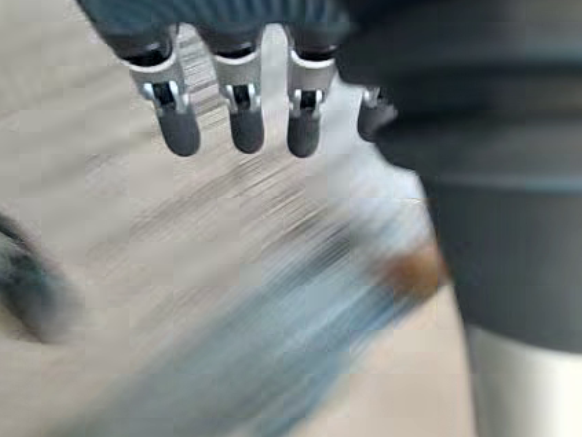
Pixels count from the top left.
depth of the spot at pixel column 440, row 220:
6.8 centimetres.
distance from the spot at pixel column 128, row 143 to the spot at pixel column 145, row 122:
4.0 centimetres.
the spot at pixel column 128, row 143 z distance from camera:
62.0 centimetres.
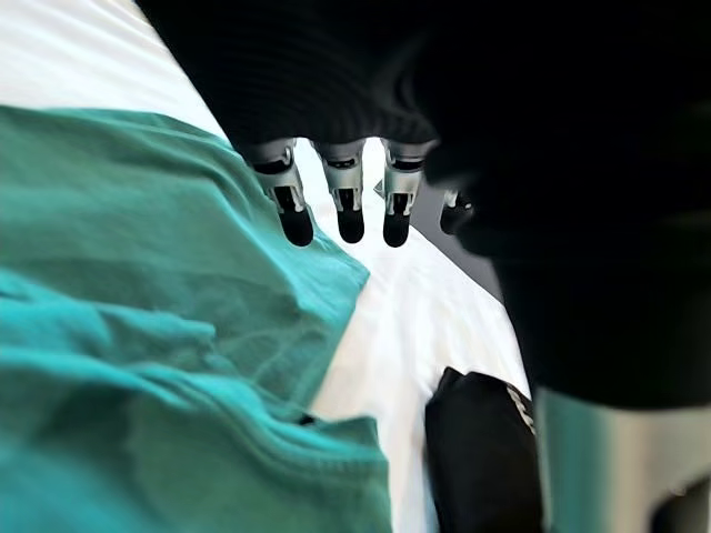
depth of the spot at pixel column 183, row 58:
6.9 centimetres.
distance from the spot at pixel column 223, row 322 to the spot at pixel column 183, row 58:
19.6 centimetres.
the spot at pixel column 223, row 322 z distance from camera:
23.8 centimetres.
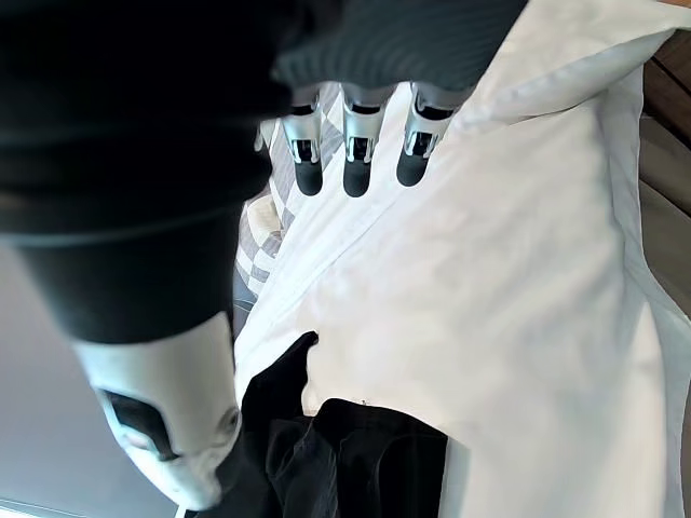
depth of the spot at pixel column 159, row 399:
6.8 centimetres.
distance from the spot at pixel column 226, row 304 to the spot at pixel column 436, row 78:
7.4 centimetres.
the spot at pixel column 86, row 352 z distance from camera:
6.3 centimetres.
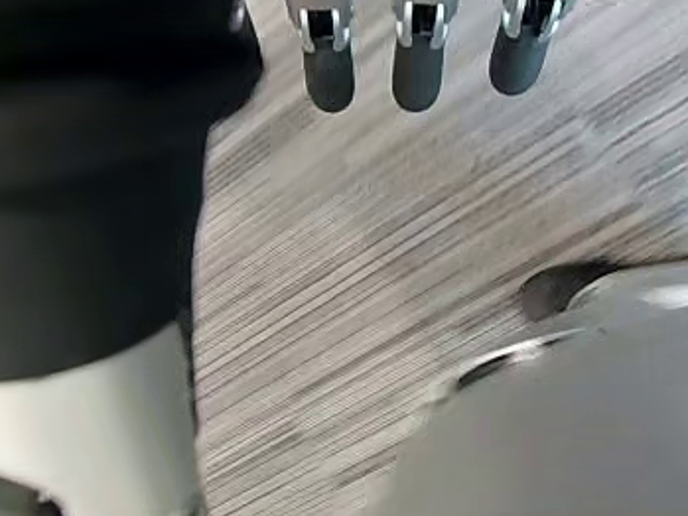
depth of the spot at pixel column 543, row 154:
54.1 centimetres.
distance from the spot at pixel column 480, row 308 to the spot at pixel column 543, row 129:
18.6 centimetres.
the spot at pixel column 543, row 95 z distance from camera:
53.0 centimetres.
